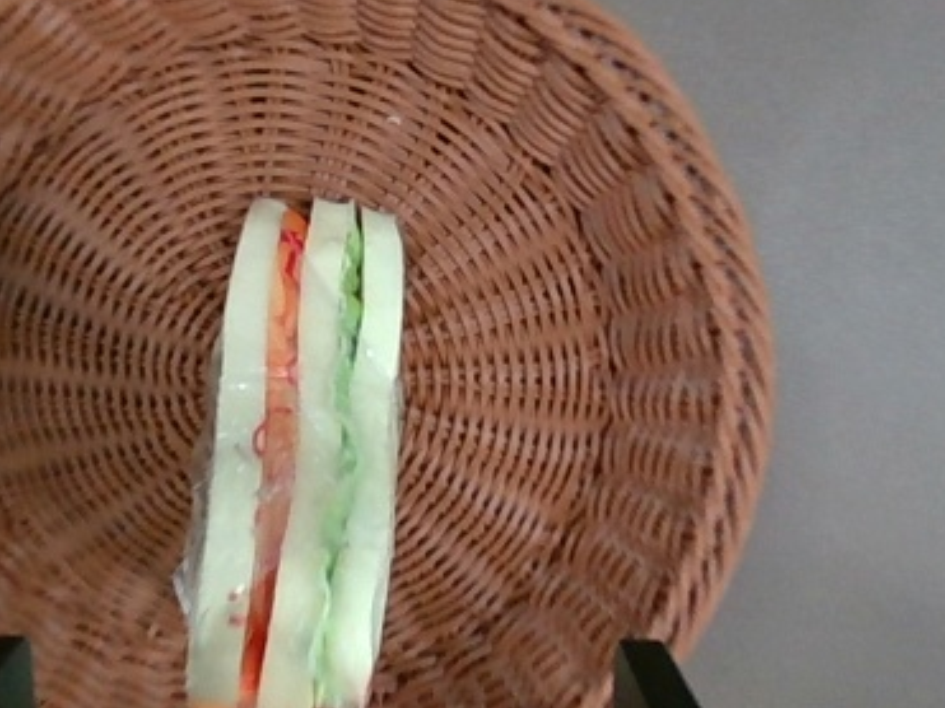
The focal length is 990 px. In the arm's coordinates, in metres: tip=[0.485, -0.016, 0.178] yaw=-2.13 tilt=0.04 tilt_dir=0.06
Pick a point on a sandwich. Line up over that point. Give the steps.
Sandwich: pixel (306, 454)
Going straight down, the gripper lands at: (363, 495)
Error right in the image ≈ -0.014 m
Error up in the image ≈ 0.010 m
Image right, in the arm's axes = (cos(yaw), sin(yaw)) = (cos(-2.13), sin(-2.13)) = (-0.531, -0.848)
Image up, in the arm's axes = (-sin(yaw), cos(yaw)) = (0.848, -0.531)
Move = error right · image right + error up · image up = -0.014 · (-0.531, -0.848) + 0.010 · (0.848, -0.531) = (0.016, 0.007) m
Goal = tip + move = (0.485, -0.016) + (0.016, 0.007) = (0.501, -0.009) m
Distance to move = √(0.016² + 0.007²) = 0.017 m
Lined up before moving (within 0.02 m)? 0.017 < 0.02, so yes
